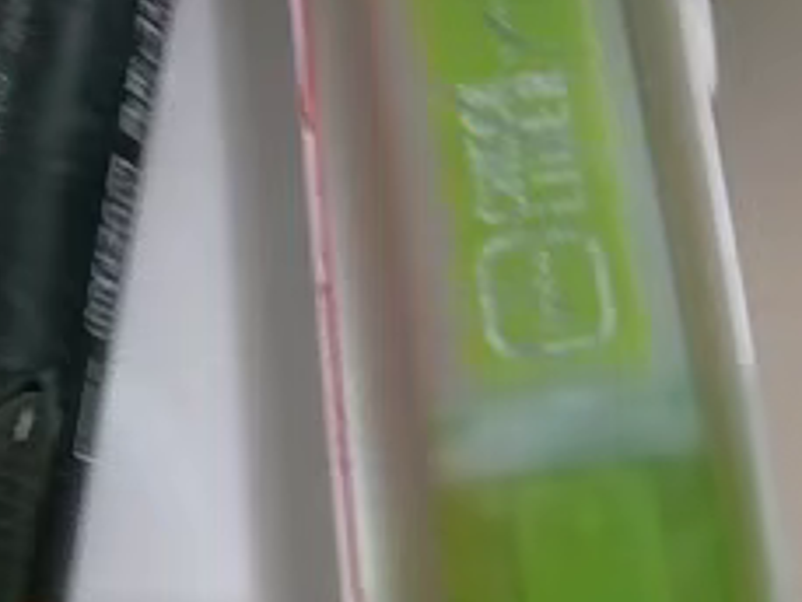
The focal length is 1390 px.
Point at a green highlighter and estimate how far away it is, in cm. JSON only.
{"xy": [593, 568], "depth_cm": 11.4}
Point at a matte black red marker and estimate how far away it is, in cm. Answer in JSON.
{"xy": [43, 183], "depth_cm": 12.4}
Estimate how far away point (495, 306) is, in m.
0.120
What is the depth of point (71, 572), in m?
0.123
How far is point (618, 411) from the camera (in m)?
0.118
